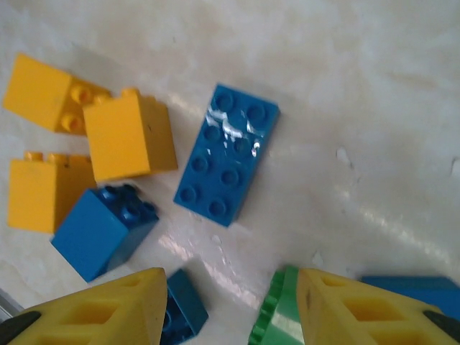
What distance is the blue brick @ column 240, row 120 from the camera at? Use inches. 5.3 in
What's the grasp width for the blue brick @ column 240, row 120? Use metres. 0.032 m
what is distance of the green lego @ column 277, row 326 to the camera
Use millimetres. 122 mm
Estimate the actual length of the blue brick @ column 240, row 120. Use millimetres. 62 mm
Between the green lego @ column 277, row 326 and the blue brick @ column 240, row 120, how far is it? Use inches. 3.7 in
